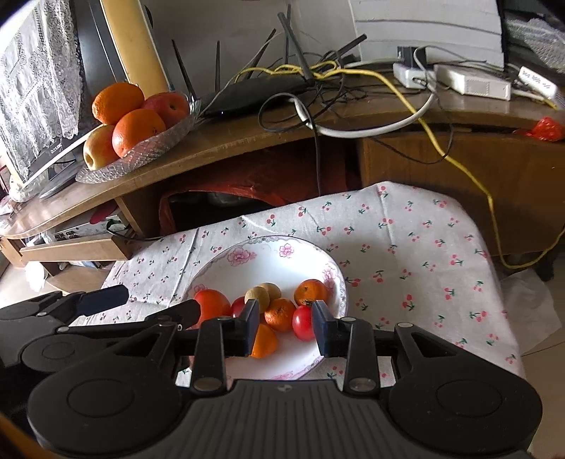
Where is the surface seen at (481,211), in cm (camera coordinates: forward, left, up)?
(31.1, -29.6, 5.1)

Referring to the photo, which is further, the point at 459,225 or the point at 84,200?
the point at 84,200

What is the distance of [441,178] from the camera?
1.006ft

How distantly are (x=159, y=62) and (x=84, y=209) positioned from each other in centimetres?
32.6

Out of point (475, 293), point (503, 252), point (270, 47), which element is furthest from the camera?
point (270, 47)

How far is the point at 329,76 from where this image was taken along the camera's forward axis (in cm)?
37.8

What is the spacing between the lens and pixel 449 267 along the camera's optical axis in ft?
0.815

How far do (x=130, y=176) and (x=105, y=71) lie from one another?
0.344m

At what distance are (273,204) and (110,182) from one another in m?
0.281

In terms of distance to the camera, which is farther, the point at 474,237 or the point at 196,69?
the point at 196,69

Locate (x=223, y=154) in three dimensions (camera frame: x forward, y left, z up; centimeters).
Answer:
(32.0, 7.8, 11.7)

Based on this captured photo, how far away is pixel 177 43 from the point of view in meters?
0.498

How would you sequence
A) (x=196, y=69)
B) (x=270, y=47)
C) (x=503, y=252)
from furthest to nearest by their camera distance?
(x=196, y=69) → (x=270, y=47) → (x=503, y=252)

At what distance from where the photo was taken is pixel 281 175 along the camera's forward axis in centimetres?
42.4

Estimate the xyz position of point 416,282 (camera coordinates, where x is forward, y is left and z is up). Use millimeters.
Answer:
(253, -141, -39)

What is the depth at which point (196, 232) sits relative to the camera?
41.4cm

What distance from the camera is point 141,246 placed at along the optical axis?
444mm

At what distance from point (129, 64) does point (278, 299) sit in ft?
1.817

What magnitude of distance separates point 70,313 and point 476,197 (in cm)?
47.7

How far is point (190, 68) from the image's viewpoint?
0.543 metres

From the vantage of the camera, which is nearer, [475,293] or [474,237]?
[475,293]

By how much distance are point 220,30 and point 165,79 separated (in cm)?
22.2

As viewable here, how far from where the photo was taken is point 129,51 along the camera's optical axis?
0.360 m
